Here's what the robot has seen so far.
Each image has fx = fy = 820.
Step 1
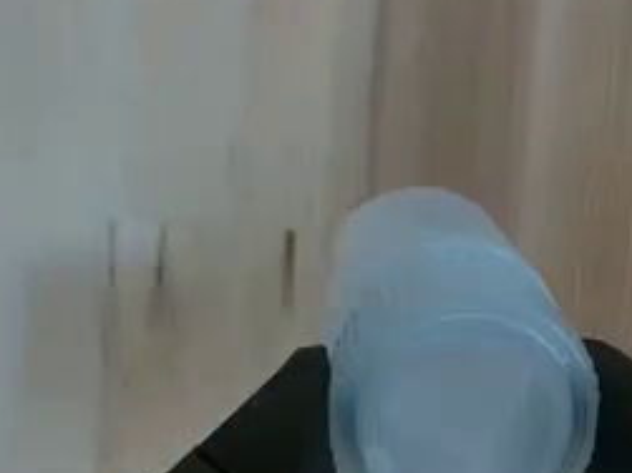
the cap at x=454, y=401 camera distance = 95 mm
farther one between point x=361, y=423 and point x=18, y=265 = Point x=18, y=265
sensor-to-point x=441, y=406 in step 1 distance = 95 mm
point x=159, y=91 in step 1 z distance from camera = 172 mm
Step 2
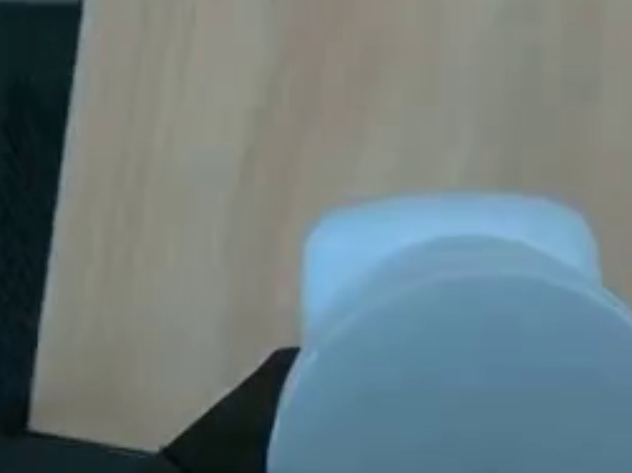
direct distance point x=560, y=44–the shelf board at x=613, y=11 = 15 mm
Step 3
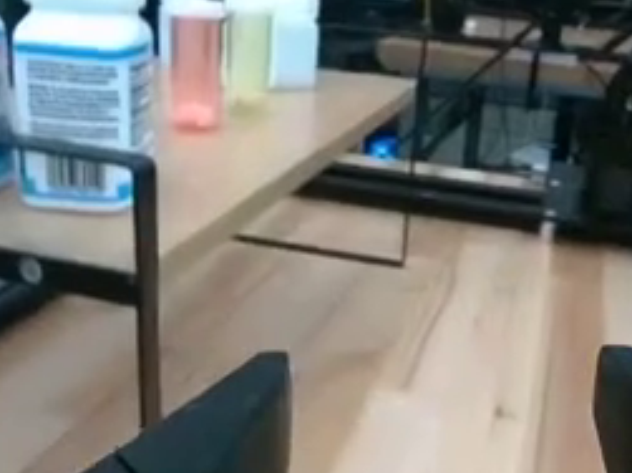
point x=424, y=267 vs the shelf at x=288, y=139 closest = The shelf at x=288, y=139
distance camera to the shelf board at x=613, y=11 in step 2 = 192 mm
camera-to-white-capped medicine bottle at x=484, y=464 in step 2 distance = 71 mm
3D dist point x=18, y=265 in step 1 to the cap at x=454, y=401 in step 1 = 110 mm
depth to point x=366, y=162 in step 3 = 851 mm
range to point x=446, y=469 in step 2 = 71 mm
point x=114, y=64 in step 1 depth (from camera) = 171 mm
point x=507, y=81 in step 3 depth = 2107 mm
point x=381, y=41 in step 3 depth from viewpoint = 2193 mm
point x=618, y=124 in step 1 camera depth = 178 mm
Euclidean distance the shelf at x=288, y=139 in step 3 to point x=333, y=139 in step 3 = 26 mm
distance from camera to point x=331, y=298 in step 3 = 584 mm
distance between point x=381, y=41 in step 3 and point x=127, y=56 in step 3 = 1991 mm
